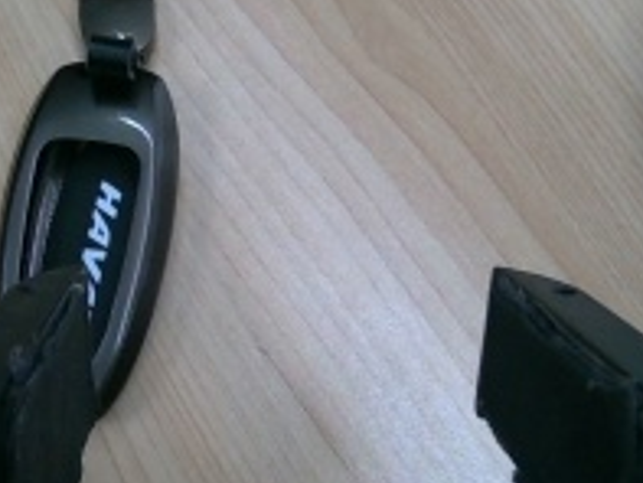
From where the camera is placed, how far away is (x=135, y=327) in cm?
16.2

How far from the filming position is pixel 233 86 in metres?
0.20

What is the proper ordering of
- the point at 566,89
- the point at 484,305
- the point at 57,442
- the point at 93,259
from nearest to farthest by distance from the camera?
the point at 57,442, the point at 93,259, the point at 484,305, the point at 566,89

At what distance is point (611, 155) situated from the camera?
20.2 cm

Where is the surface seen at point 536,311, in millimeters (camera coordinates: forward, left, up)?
(91, -26, -9)

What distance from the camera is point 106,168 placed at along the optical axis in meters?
0.17

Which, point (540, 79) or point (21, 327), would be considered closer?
point (21, 327)

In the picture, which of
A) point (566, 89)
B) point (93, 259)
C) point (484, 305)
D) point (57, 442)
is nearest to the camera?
point (57, 442)

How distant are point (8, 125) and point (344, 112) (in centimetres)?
9.1

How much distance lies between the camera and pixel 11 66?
0.624 ft

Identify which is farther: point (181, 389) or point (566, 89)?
point (566, 89)

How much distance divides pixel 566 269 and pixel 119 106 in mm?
120

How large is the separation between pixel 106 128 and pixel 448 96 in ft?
0.31

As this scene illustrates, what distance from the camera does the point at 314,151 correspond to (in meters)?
0.19

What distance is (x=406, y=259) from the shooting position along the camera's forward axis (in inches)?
7.33

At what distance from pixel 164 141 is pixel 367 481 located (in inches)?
3.73

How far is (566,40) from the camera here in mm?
211

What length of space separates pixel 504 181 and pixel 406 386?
0.06 meters

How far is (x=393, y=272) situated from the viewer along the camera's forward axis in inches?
7.28

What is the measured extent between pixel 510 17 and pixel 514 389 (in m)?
0.15

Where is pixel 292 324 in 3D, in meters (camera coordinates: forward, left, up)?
(0.178, 0.008, -0.021)

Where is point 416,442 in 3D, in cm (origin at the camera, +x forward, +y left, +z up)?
(17.3, -2.2, -4.8)
